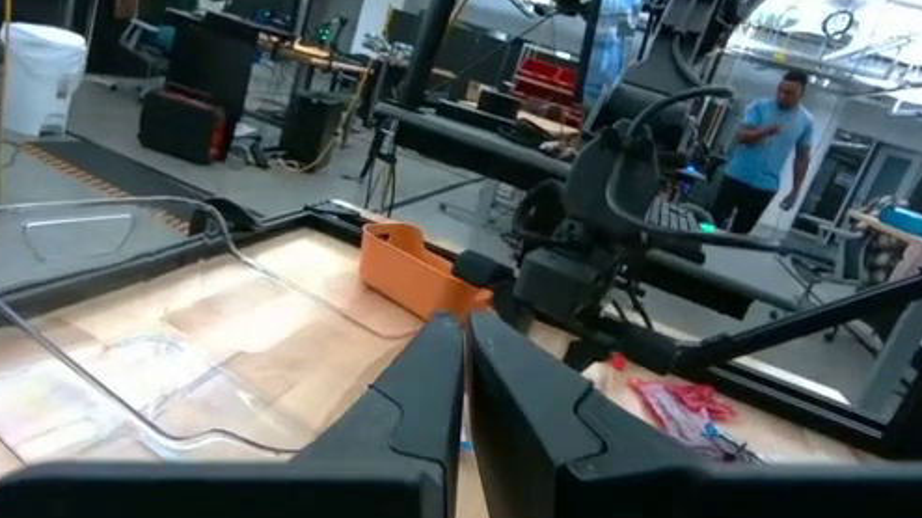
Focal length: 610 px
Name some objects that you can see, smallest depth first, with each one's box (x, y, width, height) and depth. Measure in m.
1. orange plastic basket: [359, 222, 133, 97]; 0.639 m
2. white bucket: [2, 22, 86, 114]; 3.571 m

